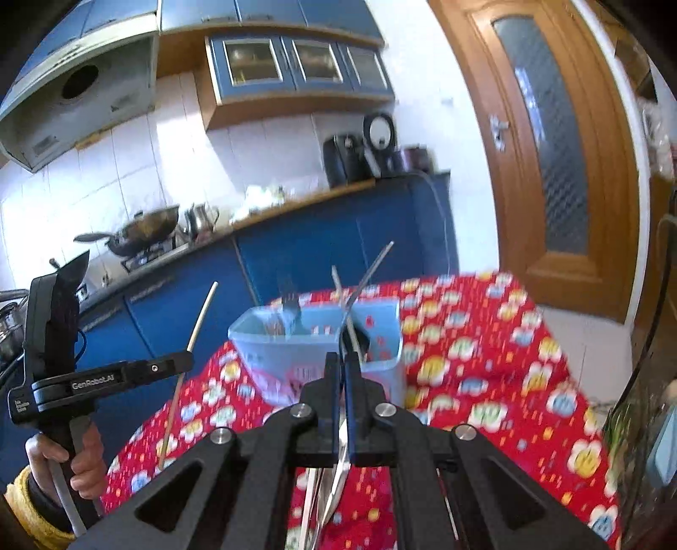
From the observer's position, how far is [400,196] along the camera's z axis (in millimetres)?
1125

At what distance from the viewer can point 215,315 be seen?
2.393 ft

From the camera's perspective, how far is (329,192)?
2.848 feet

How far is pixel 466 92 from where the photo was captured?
95.6cm

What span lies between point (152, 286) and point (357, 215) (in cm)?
78.0

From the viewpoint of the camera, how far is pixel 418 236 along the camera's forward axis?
124.9cm

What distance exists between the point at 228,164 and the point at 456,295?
1205 mm

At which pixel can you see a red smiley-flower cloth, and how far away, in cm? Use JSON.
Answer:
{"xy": [466, 364], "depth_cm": 28.3}

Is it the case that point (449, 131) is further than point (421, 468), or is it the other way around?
point (449, 131)

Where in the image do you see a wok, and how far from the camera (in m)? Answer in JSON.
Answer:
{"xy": [144, 229], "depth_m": 0.663}

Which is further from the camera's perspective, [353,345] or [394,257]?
[394,257]

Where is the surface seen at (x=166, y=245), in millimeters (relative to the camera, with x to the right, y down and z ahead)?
(-654, -183, 816)

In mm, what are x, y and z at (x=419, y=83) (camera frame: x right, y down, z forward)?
(479, -1260, 1115)

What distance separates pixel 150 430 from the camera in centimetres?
28.3

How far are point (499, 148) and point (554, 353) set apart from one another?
1231mm

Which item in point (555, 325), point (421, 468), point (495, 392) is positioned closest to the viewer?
point (421, 468)

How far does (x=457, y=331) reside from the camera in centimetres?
34.6

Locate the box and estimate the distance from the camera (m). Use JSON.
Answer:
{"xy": [262, 343], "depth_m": 0.258}

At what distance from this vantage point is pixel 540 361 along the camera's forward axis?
240 millimetres

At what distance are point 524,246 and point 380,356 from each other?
1.296 m

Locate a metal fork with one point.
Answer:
(366, 279)
